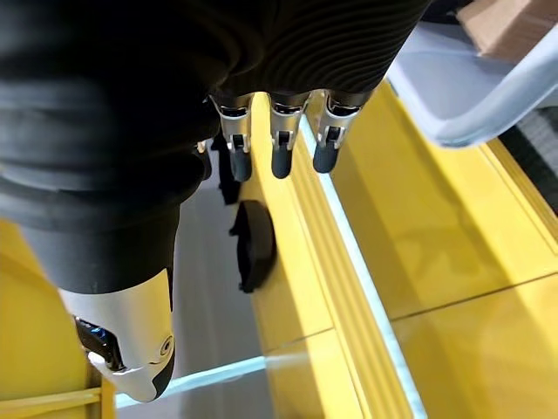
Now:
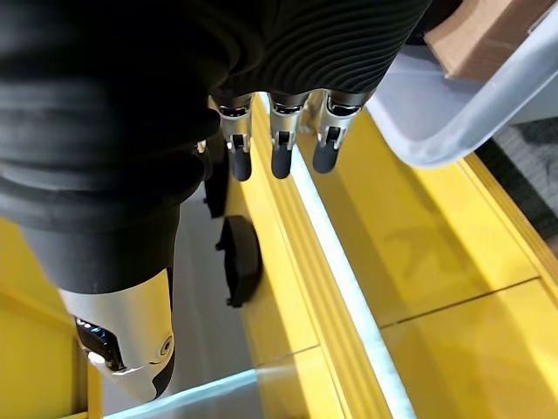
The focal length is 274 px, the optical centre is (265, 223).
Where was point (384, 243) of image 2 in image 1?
[399, 235]
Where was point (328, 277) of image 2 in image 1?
[345, 263]
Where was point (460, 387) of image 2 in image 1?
[472, 381]
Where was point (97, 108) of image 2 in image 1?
on the gripper
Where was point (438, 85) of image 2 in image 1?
[467, 65]
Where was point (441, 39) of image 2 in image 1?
[475, 15]
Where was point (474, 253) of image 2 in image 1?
[495, 246]
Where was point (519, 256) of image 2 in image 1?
[543, 249]
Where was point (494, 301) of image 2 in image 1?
[512, 296]
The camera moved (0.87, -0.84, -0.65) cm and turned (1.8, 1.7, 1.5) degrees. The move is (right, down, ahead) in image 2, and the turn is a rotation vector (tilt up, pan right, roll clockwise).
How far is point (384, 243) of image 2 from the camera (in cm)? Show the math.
Same point in image 1: (399, 235)
Lens distortion: small
Without the rotation = (399, 235) rotated by (-1.8, -1.7, -1.5) degrees = (390, 240)
Disparity in x = 390 - 384 = 6 px, too small to triangulate
Estimated depth ≈ 60.8 cm
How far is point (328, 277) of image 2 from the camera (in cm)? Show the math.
Same point in image 1: (345, 263)
Lens distortion: small
Without the rotation = (345, 263) rotated by (-1.8, -1.7, -1.5) degrees = (338, 269)
Disparity in x = 338 - 328 = 10 px
Pixels from centre = 338 - 265 = 73 px
Depth = (focal length · move right - pixels from centre · move ahead) / disparity = (274 · 0.87 - 73 · (-0.65)) / 10 = (238.38 - (-47.45)) / 10 = 285.83 / 10 = 28.6 cm
